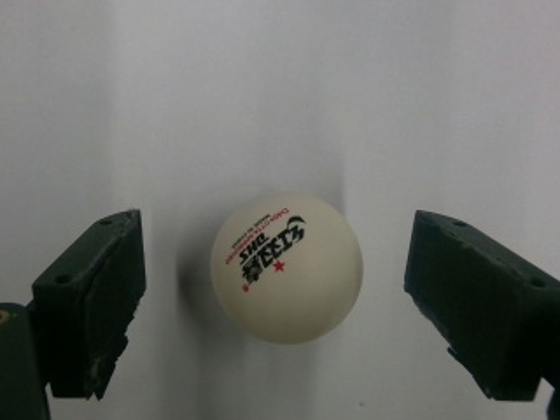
breadth of the ping-pong ball: 38 millimeters.
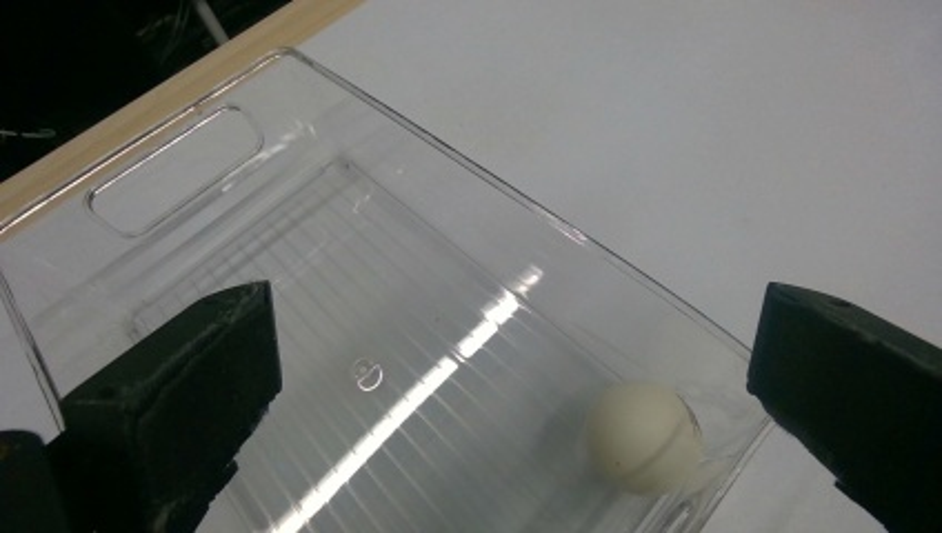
breadth of the white ball: 37 millimeters.
